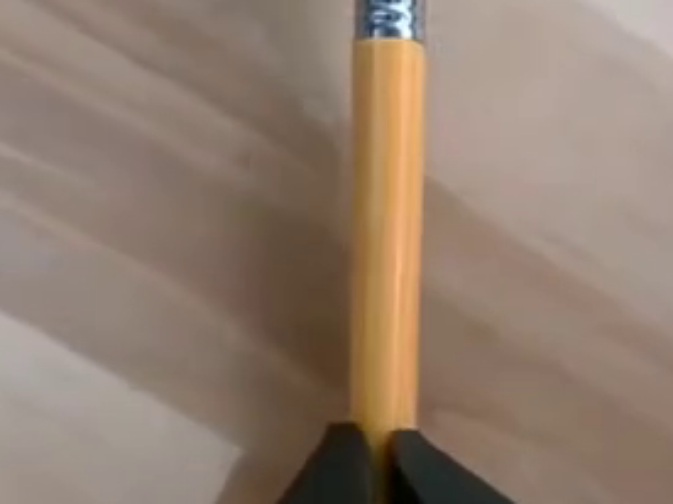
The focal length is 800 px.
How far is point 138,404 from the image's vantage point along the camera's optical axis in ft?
0.411

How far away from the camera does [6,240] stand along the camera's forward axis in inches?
4.92

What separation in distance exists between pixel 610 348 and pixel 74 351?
86mm

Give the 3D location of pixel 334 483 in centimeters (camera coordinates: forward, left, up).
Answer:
(8.3, 0.0, -2.5)

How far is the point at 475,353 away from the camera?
0.128 m

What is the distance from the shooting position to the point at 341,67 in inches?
5.04

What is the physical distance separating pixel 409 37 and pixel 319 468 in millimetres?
58

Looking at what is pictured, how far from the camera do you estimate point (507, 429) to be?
0.127m

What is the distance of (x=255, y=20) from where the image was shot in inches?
5.03

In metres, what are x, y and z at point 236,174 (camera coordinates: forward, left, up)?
(0.127, 0.016, 0.012)

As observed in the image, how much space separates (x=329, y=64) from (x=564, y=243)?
47mm

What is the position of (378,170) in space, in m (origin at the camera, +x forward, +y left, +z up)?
(0.107, -0.005, 0.011)

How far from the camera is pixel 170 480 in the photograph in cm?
12.5

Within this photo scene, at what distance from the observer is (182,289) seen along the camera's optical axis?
12.6 cm

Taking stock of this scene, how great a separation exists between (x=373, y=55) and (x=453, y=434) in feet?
0.199

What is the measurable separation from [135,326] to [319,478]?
0.052 m

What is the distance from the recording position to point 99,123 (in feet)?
0.414

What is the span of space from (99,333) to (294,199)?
38 mm
